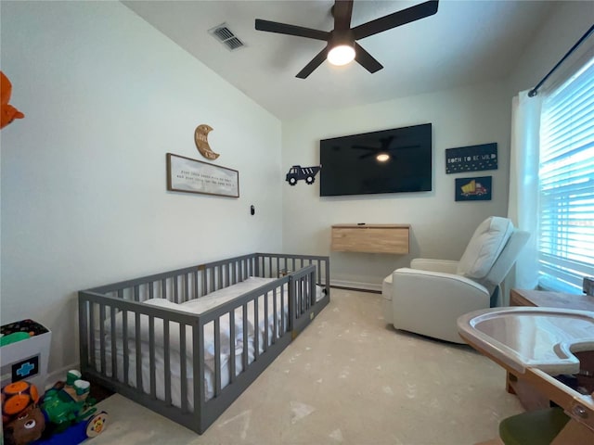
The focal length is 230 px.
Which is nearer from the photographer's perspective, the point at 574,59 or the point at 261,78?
the point at 574,59

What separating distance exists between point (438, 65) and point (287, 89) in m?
1.66

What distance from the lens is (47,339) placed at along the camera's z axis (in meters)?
1.16

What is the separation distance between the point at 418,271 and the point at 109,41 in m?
2.95

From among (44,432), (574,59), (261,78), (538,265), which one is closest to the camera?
(44,432)

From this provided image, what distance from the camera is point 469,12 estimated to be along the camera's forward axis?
180cm

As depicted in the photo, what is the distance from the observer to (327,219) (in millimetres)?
3602

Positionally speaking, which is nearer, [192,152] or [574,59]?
[574,59]

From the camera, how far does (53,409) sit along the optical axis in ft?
3.45

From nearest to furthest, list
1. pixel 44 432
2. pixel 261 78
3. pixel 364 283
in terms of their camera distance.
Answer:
1. pixel 44 432
2. pixel 261 78
3. pixel 364 283

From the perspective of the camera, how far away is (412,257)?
3.16m

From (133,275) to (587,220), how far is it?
123 inches

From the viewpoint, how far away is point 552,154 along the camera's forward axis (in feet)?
5.98

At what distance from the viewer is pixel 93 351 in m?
1.46

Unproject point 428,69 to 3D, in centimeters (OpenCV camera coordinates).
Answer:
(140, -164, 250)

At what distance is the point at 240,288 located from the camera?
7.95ft

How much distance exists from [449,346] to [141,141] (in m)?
2.95

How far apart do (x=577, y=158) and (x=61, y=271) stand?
11.1 ft

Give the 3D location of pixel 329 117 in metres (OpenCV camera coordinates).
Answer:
(0.50, -1.59, 3.55)

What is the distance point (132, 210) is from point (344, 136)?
9.18 ft

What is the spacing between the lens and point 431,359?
5.49 feet

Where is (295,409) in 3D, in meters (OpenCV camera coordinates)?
(-0.01, 0.99, 1.24)
